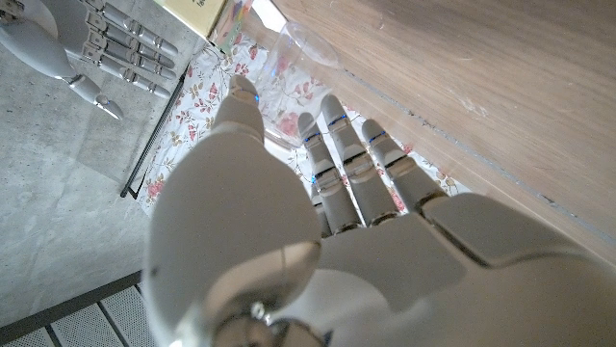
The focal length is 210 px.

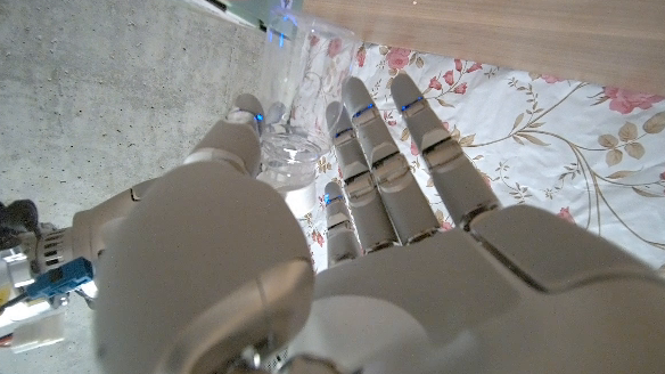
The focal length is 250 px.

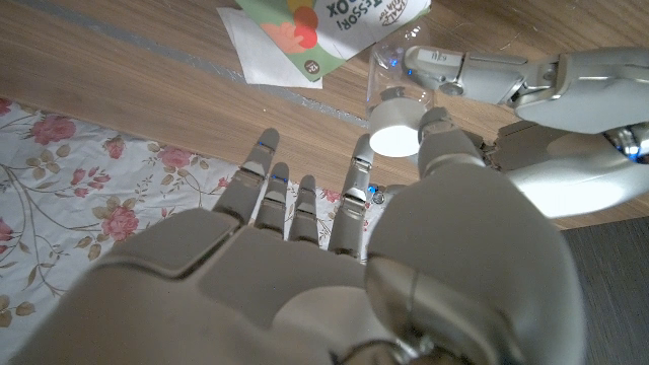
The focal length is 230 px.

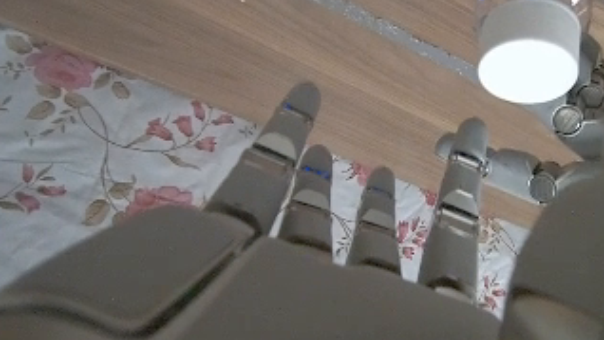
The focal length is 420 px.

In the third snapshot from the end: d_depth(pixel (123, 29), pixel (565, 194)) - 0.194 m
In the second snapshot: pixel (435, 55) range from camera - 0.505 m
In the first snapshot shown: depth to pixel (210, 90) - 0.806 m
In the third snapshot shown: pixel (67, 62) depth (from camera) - 0.317 m
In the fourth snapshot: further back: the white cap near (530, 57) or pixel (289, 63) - pixel (289, 63)
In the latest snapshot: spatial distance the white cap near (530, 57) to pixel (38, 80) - 0.560 m
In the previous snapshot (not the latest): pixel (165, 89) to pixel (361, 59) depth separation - 0.079 m
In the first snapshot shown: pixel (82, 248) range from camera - 1.041 m
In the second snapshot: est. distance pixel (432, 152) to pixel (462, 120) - 0.430 m
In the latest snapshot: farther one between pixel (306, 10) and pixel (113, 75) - pixel (113, 75)
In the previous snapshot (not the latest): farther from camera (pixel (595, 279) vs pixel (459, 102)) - pixel (595, 279)
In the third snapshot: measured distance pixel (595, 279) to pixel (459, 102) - 1.878 m
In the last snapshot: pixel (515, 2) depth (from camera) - 0.139 m
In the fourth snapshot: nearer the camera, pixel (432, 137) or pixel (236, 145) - pixel (432, 137)
